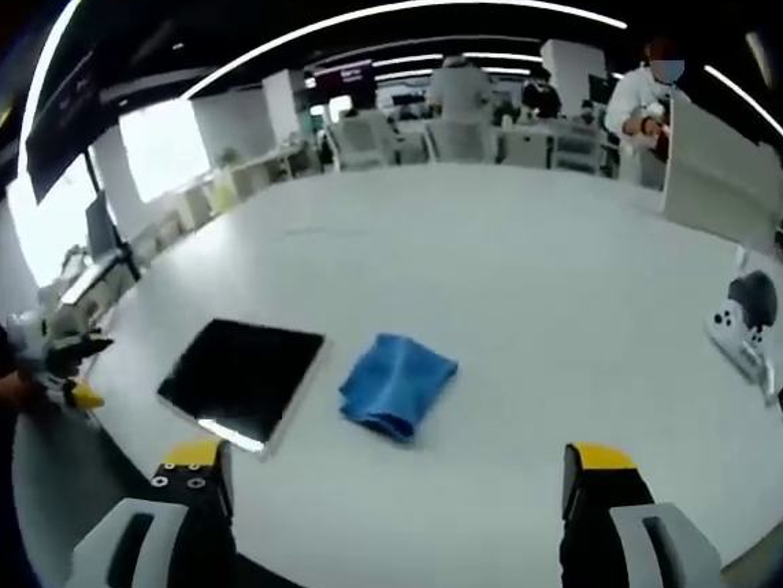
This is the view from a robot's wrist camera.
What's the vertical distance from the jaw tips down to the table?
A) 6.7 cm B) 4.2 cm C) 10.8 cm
C
